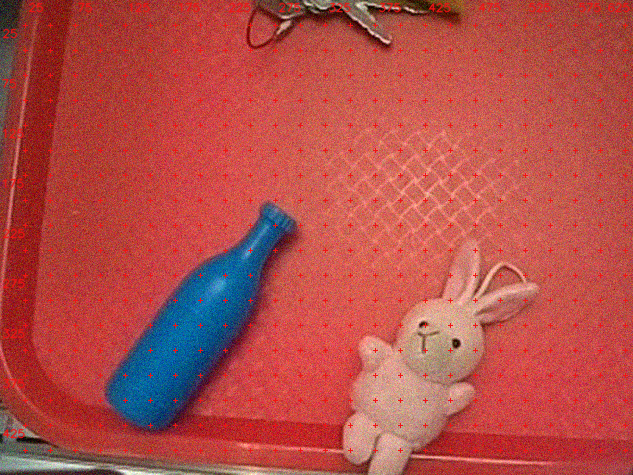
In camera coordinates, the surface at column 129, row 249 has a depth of 29.9 centimetres.
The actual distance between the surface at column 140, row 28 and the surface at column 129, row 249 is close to 11.2 centimetres.
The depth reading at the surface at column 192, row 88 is 30.9 centimetres.
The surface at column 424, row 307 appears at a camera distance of 25.9 centimetres.
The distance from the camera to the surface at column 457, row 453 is 25.4 centimetres.
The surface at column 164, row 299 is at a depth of 29.3 centimetres.
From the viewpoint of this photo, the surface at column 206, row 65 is 31.0 centimetres away.
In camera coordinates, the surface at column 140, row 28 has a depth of 31.8 centimetres.
